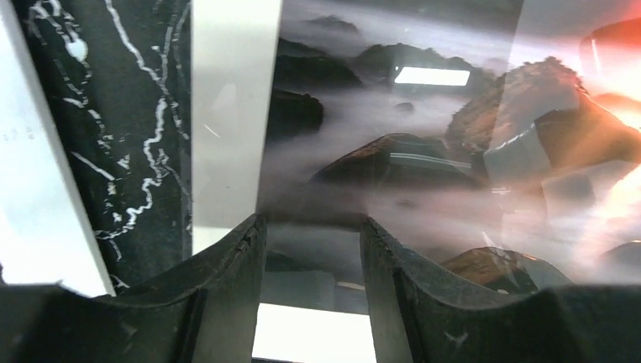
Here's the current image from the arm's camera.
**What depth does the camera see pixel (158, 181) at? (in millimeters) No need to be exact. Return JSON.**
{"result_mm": 139}

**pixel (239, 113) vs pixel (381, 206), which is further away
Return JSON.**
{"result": "pixel (381, 206)"}

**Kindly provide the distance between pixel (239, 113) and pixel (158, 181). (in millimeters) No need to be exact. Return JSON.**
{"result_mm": 45}

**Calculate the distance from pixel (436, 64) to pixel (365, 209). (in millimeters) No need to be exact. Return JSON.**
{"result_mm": 61}

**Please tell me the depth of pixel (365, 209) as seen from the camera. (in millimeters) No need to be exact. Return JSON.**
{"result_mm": 147}

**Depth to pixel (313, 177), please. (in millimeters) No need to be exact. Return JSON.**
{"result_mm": 138}

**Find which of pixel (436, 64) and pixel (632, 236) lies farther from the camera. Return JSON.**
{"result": "pixel (632, 236)"}

